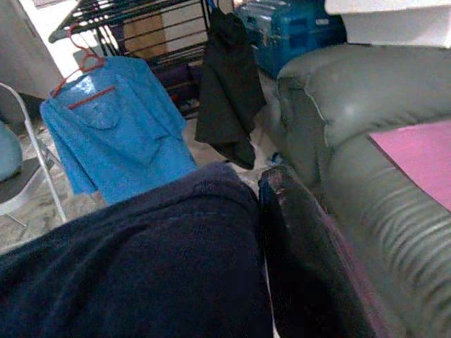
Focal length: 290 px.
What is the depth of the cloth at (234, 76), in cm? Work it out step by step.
True span: about 42.1 cm
Endpoints: (224, 155), (242, 23)
Span in the image = sqrt((242 - 224)^2 + (155 - 23)^2) = 133 px
Depth = focal length * true span / span in the image = 290 * 42.1 / 133 = 91.8 cm
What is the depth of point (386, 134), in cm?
70.0
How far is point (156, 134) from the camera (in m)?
0.981
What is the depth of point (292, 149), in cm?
115.1
